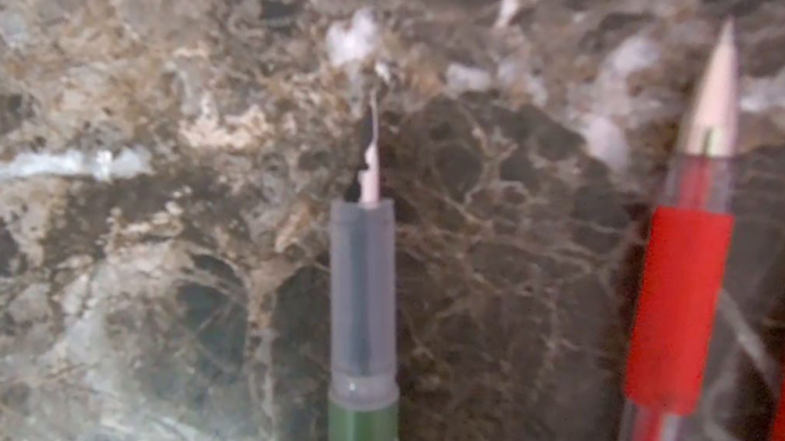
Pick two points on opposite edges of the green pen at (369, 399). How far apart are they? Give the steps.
Real span ≈ 1.1 cm
Edge pixels: (330, 399), (397, 399)
Span in pixels = 397 − 330 = 67 px
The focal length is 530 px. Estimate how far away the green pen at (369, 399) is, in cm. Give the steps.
Depth = focal length × real span / span in pixels = 530 × 1.1 / 67 = 8.7 cm
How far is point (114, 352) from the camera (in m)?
0.099
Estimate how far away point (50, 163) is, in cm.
9.6
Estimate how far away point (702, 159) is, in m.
0.077
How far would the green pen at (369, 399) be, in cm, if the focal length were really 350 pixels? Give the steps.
Depth = focal length × real span / span in pixels = 350 × 1.1 / 67 = 5.7 cm
